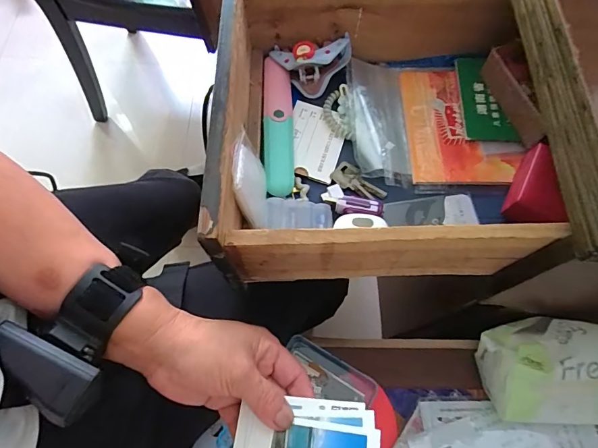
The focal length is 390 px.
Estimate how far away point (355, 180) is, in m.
0.386
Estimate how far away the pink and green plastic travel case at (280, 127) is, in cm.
40.1
